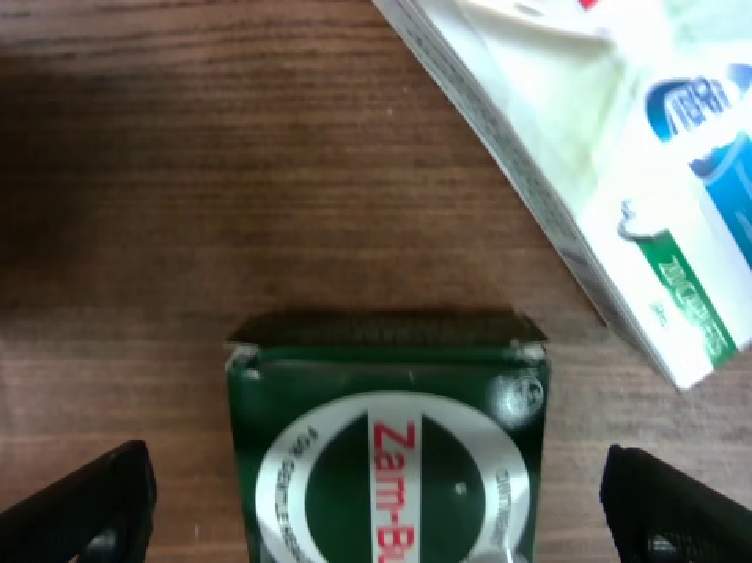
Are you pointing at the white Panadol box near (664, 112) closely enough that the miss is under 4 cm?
no
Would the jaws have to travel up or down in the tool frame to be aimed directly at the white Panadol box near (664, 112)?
up
